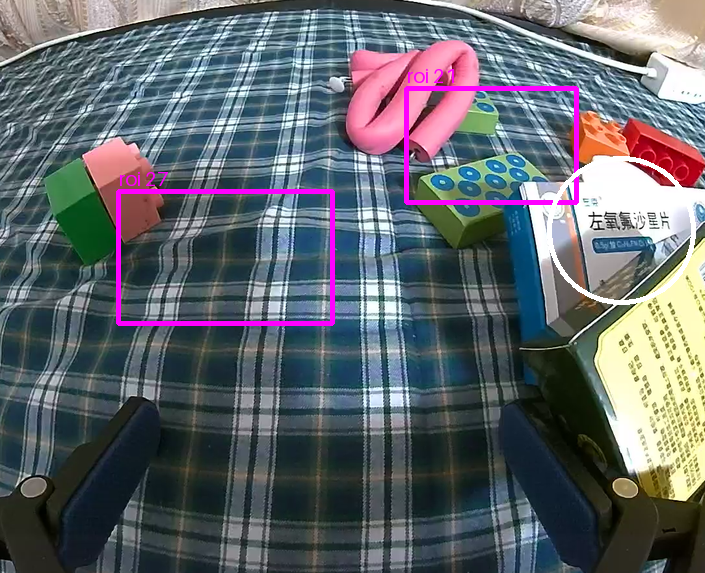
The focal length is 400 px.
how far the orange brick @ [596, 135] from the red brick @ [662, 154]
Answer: 2.1 inches
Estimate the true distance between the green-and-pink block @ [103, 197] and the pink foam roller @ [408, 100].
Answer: 5.5 inches
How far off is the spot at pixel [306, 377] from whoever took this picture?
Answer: 4.7 inches
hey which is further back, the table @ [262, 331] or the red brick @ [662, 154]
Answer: The red brick
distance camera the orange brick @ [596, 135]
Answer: 7.3 inches
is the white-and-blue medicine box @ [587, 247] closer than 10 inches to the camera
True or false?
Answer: True
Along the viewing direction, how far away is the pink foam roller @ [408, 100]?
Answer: 6.8 inches
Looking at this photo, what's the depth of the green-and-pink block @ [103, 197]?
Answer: 5.0 inches
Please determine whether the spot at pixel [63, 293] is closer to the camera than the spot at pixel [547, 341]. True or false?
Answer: False
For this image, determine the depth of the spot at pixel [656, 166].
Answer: 7.5 inches
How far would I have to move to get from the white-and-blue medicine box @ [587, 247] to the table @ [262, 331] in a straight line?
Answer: 4.3 inches
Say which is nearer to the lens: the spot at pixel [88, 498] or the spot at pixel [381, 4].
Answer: The spot at pixel [88, 498]
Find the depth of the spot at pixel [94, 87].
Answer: 9.1 inches
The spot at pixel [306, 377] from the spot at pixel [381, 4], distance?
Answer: 15.2 inches
